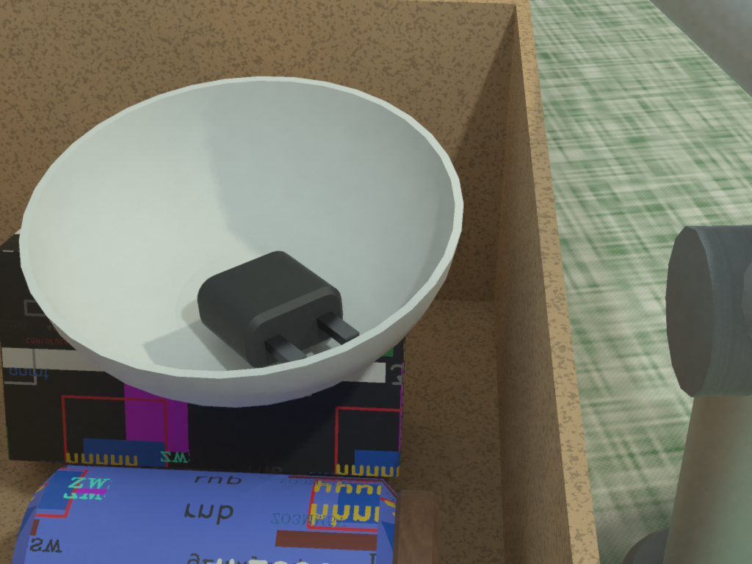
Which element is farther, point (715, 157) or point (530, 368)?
point (715, 157)

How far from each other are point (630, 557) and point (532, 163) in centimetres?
15.5

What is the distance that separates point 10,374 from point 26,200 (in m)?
0.151

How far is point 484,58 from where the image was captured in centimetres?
60.6

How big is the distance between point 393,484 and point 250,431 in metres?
0.071

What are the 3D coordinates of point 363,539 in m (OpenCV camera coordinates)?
(-0.004, 0.084, 0.416)

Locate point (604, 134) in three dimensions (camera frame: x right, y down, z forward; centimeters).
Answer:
(15.2, -9.8, 85.2)

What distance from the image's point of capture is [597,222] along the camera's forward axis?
0.758 meters

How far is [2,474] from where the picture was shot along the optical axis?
56.8 centimetres

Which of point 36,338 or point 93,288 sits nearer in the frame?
point 93,288

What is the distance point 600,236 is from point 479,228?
11.7 cm

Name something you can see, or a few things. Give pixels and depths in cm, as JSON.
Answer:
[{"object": "plug", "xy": [272, 310], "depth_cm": 45.0}]

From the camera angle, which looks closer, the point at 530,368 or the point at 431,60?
the point at 530,368

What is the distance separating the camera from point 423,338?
0.655 m

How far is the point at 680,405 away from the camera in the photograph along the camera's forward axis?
61.7 centimetres

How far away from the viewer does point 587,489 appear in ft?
1.055

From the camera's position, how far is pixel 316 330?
0.463 m

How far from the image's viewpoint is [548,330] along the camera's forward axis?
1.241 ft
